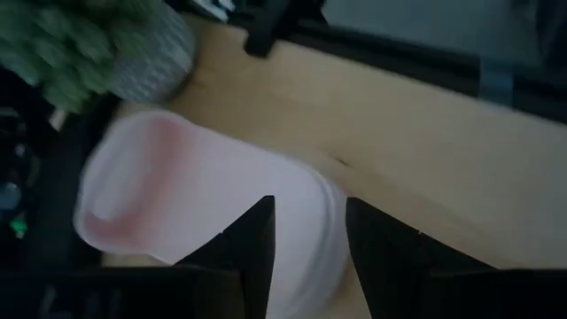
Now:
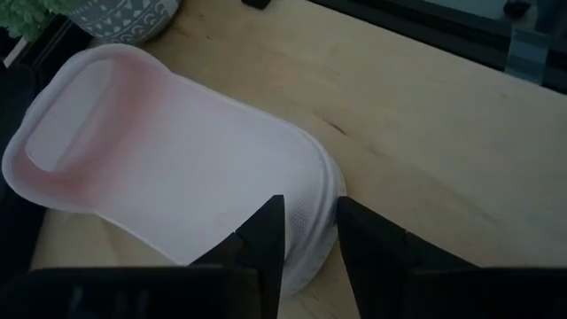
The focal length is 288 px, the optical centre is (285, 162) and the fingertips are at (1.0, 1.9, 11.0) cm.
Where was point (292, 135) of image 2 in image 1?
[299, 171]
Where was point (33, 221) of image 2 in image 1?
[89, 262]
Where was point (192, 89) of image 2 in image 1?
[213, 141]
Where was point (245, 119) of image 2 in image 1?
[260, 163]
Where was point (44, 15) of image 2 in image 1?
[89, 93]
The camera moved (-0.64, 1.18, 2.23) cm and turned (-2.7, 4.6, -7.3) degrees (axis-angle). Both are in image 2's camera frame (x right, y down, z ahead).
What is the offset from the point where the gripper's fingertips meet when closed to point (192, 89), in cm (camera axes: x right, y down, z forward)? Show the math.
Same point in image 1: (213, 141)
Lens distortion: small
Corrected for the turn = (213, 141) rotated by (2.7, -4.6, 7.3) degrees = (192, 116)
Disparity in y = 116 - 89 = 27 px
Pixels from centre = 116 - 162 = -46 px
Depth = (focal length * move down - pixels from centre * move ahead) / disparity = (288 * 1.18 - (-46) * 2.23) / 27 = (339.84 - (-102.58)) / 27 = 442.42 / 27 = 16.4 cm
Right of the camera = (x - centre x) * depth / focal length = (192 - 285) * 16.4 / 288 = -5.3 cm
Down from the camera = (y - centre y) * depth / focal length = (89 - 162) * 16.4 / 288 = -4.2 cm
Offset = (right, down, depth) - fingertips = (-5.3, -4.2, 16.4) - (1.0, 1.9, 11.0) = (-6.3, -6.1, 5.4) cm
Between the fingers? no
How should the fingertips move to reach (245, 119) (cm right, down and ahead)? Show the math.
Same point in image 1: (260, 163)
Lens distortion: small
Corrected for the turn = (260, 163) rotated by (2.7, -4.6, 7.3) degrees = (237, 145)
Disparity in y = 145 - 119 = 26 px
Pixels from centre = 145 - 162 = -17 px
Depth = (focal length * move down - pixels from centre * move ahead) / disparity = (288 * 1.18 - (-17) * 2.23) / 26 = (339.84 - (-37.91)) / 26 = 377.75 / 26 = 14.5 cm
Right of the camera = (x - centre x) * depth / focal length = (245 - 285) * 14.5 / 288 = -2.0 cm
Down from the camera = (y - centre y) * depth / focal length = (119 - 162) * 14.5 / 288 = -2.2 cm
Offset = (right, down, depth) - fingertips = (-2.0, -2.2, 14.5) - (1.0, 1.9, 11.0) = (-3.0, -4.1, 3.5) cm
Between the fingers? no
